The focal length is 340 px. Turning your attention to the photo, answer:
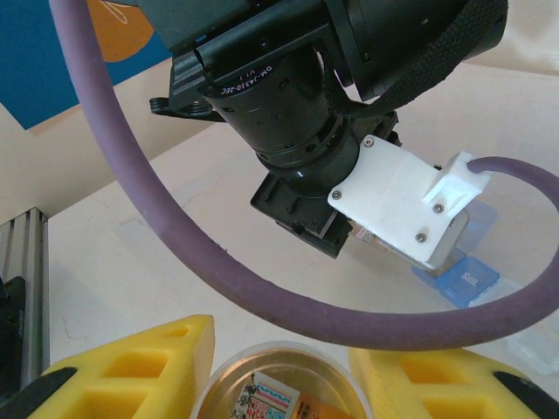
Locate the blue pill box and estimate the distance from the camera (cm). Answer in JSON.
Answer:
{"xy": [461, 275], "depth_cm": 26.6}

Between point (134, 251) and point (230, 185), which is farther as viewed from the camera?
point (230, 185)

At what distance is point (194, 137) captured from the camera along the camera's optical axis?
65.6 cm

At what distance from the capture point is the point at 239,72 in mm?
144

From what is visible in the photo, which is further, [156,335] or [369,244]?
[369,244]

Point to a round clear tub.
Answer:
[279, 388]

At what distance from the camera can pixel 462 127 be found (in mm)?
433

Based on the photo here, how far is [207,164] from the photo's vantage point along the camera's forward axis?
1.849ft

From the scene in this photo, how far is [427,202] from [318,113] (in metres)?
0.08

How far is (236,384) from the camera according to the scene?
0.278 ft

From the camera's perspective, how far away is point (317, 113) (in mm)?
169

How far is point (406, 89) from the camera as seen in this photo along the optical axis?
131 mm

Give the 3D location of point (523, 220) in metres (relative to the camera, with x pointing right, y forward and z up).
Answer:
(0.224, 0.309, -0.010)

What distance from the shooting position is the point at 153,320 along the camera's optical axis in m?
0.36

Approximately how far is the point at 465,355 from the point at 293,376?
0.130 ft

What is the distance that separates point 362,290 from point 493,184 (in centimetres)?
18.1

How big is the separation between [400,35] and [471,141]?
0.33 m

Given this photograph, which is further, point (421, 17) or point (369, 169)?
point (369, 169)

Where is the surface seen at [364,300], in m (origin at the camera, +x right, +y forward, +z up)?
(0.076, 0.300, -0.080)
